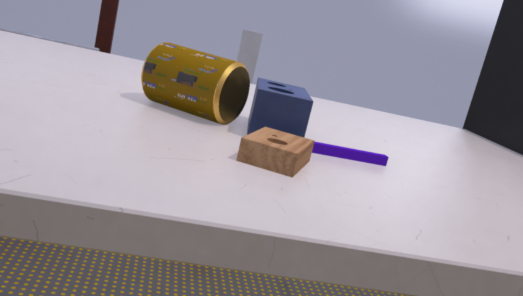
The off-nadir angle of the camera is 77 degrees.
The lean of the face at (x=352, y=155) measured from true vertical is 0 degrees.
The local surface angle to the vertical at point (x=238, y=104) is 0 degrees.
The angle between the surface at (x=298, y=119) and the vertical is 0 degrees.
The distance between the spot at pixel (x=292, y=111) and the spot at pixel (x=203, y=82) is 4 in.
